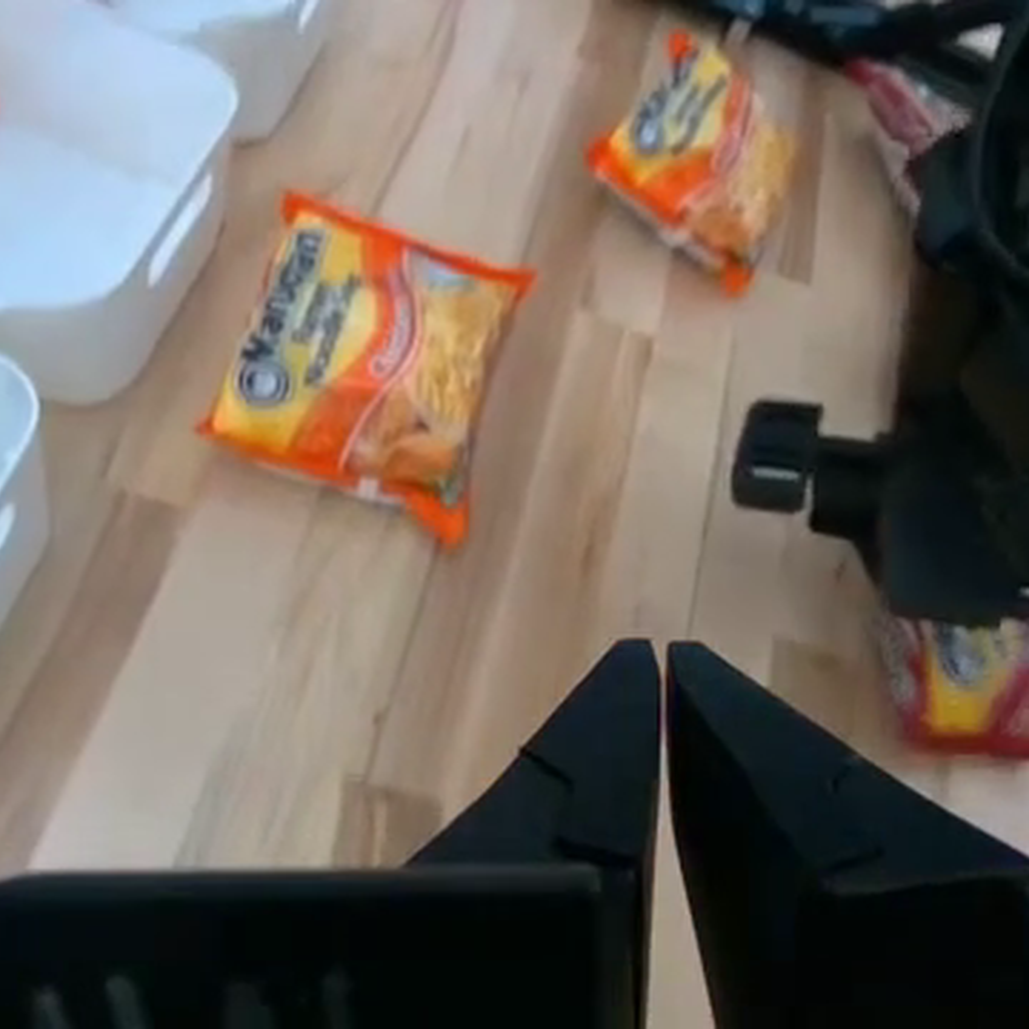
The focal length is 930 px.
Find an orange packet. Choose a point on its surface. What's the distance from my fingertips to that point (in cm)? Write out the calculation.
Where the fingertips would meet: at (660, 685), depth ≈ 11.0 cm
Orange packet: at (696, 158), depth ≈ 51.6 cm
Ahead = object depth - fingertip depth = 51.6 - 11.0 = 40.6 cm
Right of the fingertips ≈ 5.8 cm
Down from the fingertips ≈ -22.3 cm
Straight-line distance = √(ahead² + right² + down²) = √(40.6² + 5.8² + (-22.3)²) = 46.7 cm
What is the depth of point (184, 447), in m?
0.392
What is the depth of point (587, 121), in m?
0.561
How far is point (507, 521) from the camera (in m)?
0.426
